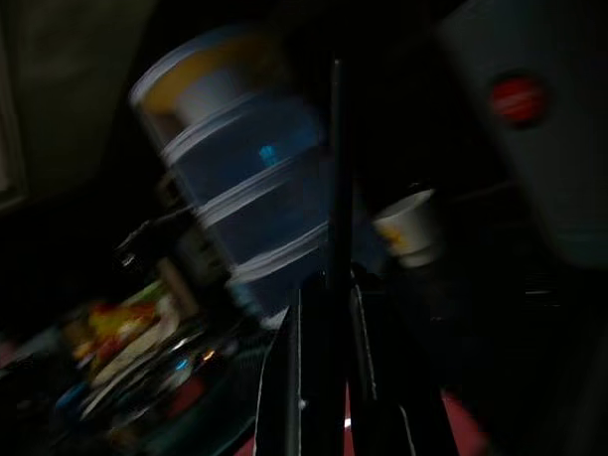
Kindly provide the distance between the spot at pixel column 469, row 447 and the spot at pixel column 435, row 223. (in mm) A rough figure will do. -> approx. 366 millimetres
Kindly provide the distance between the spot at pixel column 294, row 252 and the spot at pixel column 405, row 227. (in mm) A rough figure will do. -> approx. 155 millimetres
Kindly provide the distance between the spot at pixel column 224, row 128 and the spot at pixel column 285, row 331. (in mm) A rough figure will do. -> approx. 533 millimetres
what is distance of the spot at pixel column 435, row 223 to the camera
(in mm) A rough figure will do. -> approx. 558 millimetres
